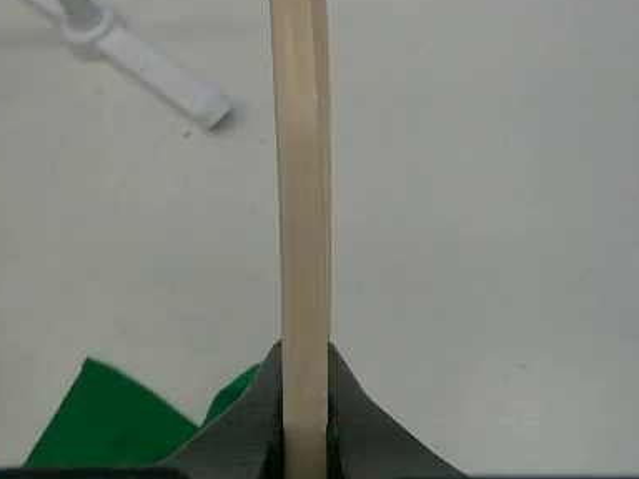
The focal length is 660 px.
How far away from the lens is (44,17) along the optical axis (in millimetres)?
672

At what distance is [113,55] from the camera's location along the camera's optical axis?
61.2 cm

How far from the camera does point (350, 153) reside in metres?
0.555

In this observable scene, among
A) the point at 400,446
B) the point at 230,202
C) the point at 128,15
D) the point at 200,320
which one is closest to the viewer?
the point at 400,446

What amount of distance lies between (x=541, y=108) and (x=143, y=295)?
1.183 ft

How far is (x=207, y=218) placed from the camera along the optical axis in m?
0.550

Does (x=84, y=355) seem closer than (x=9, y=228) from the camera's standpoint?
Yes

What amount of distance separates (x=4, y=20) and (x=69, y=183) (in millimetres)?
225

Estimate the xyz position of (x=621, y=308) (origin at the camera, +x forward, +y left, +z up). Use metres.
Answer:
(0.470, -0.218, -0.050)

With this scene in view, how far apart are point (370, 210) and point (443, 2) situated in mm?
218

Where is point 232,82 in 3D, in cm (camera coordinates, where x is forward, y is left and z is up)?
(60.3, 8.0, 14.3)

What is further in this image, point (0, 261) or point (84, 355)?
point (0, 261)

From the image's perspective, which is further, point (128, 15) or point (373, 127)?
point (128, 15)

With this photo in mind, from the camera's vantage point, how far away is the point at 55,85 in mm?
634

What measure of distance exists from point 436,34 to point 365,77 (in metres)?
0.076

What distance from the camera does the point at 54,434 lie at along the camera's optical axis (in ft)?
1.610

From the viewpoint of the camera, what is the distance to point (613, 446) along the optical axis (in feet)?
1.425

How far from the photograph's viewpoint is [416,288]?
19.65 inches

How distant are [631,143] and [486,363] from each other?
8.43 inches

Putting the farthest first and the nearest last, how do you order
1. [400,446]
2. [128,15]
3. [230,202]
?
[128,15], [230,202], [400,446]

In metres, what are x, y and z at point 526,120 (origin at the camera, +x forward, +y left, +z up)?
(0.543, -0.170, 0.097)

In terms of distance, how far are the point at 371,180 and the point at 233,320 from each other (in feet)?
0.524

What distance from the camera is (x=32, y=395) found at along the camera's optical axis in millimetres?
510
